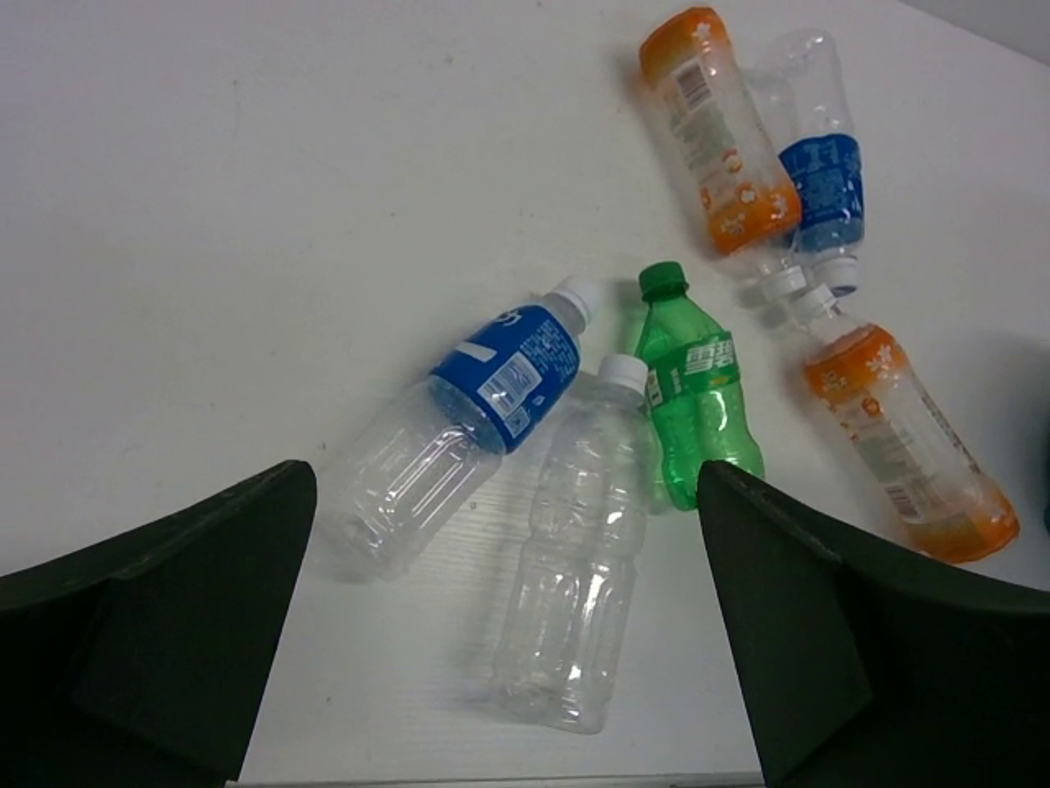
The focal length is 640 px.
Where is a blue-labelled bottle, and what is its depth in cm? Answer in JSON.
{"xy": [796, 86], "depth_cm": 50.8}
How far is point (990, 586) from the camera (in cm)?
7.5
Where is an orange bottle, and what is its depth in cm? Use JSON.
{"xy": [957, 516], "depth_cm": 42.5}
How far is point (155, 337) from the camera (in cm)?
33.5
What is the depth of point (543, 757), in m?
0.350
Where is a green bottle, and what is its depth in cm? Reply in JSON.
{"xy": [694, 389], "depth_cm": 38.3}
